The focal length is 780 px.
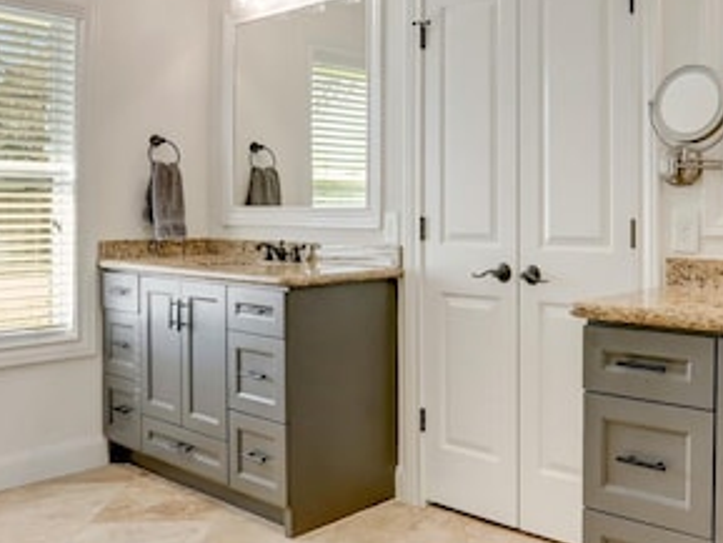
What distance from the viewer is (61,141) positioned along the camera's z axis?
3.85 metres

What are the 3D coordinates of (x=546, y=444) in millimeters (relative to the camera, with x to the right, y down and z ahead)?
(676, 621, 2765)

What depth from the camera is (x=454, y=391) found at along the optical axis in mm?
3081

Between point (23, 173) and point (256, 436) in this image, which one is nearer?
point (256, 436)

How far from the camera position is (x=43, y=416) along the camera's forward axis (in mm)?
3847

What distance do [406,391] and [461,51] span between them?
4.54 ft

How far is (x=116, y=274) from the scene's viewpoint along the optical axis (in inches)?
152

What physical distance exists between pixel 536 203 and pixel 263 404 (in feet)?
4.09

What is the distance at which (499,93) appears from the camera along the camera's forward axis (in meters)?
2.85

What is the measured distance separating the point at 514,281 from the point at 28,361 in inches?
88.2

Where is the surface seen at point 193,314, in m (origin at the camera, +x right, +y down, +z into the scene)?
(-0.65, 0.17, 3.34)

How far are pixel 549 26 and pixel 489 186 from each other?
0.62 meters

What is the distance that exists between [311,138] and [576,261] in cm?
151

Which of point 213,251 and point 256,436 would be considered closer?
point 256,436

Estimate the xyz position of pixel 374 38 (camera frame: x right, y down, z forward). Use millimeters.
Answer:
(68, -982, 3285)

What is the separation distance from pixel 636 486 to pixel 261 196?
8.39 feet

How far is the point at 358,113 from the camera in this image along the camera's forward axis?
339cm

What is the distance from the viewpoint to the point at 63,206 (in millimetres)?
3874

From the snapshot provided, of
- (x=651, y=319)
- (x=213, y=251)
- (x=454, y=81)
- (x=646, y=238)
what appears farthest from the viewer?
(x=213, y=251)

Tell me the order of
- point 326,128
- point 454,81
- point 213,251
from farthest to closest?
point 213,251
point 326,128
point 454,81

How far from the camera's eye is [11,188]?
374cm

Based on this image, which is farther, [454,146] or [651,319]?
[454,146]

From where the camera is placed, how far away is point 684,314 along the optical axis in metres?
1.72
